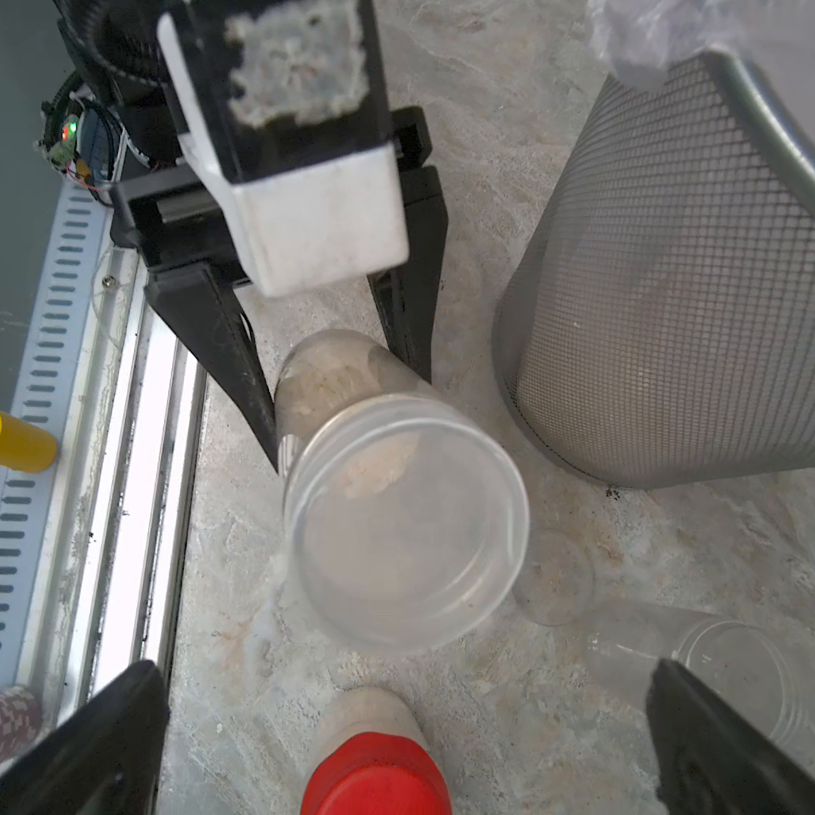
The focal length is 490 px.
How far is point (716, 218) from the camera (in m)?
0.16
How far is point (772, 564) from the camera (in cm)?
39.5
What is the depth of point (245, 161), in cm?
8.0
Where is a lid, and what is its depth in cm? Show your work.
Position in the image: (381, 773)
Endpoints: (313, 773), (440, 773)
Size in pixels = 440 - 313 = 127 px
True size: about 6.0 cm
Distance = focal length * true size / size in pixels = 490 * 6.0 / 127 = 23.1 cm
